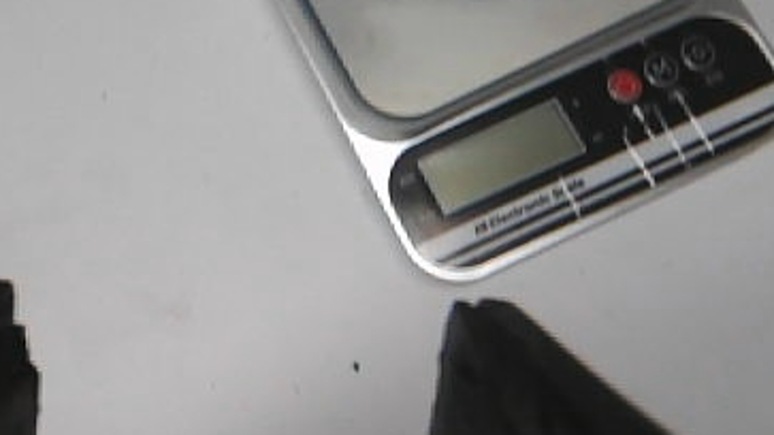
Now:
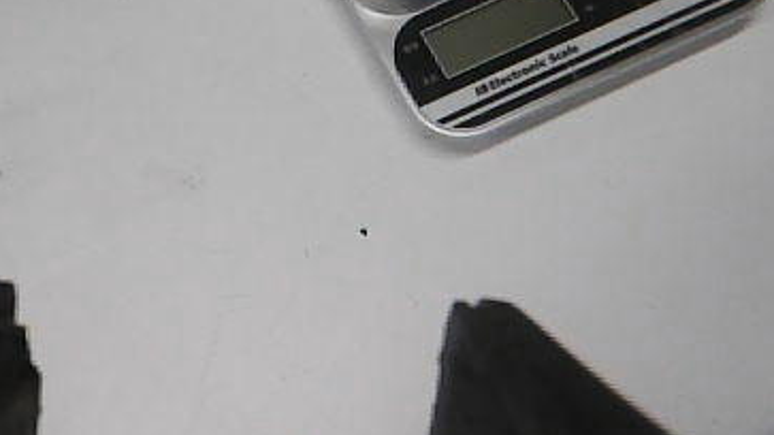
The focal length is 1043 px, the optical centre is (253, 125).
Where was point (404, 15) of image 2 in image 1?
[400, 144]
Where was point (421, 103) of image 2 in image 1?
[416, 241]
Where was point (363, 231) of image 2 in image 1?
[356, 366]
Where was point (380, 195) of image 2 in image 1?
[373, 334]
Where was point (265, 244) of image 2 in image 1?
[252, 388]
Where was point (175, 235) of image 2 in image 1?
[159, 377]
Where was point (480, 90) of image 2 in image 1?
[480, 229]
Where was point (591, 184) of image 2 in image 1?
[594, 325]
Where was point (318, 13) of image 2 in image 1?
[310, 127]
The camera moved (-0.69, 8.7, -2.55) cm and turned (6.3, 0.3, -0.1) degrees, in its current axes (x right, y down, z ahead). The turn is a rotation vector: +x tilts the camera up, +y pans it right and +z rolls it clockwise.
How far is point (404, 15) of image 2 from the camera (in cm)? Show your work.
Match in image 1: (400, 144)
Lens distortion: small
With the camera's turn undone = (400, 144) rotated by (-6.3, -0.3, 0.1) degrees = (395, 260)
Disparity in y = 260 − 15 = 245 px
Pixels from centre = 260 − 125 = 135 px
Depth = (focal length × move down − pixels from centre × move ahead) / disparity = (1043 × 8.7 − 135 × (-2.55)) / 245 = (9074.1 − (-344.25)) / 245 = 9418.35 / 245 = 38.4 cm
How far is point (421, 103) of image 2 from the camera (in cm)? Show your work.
Match in image 1: (416, 241)
Lens distortion: small
With the camera's turn undone = (416, 241) rotated by (-6.3, -0.3, 0.1) degrees = (413, 359)
Disparity in y = 359 − 103 = 256 px
Pixels from centre = 359 − 125 = 234 px
Depth = (focal length × move down − pixels from centre × move ahead) / disparity = (1043 × 8.7 − 234 × (-2.55)) / 256 = (9074.1 − (-596.7)) / 256 = 9670.8 / 256 = 37.8 cm
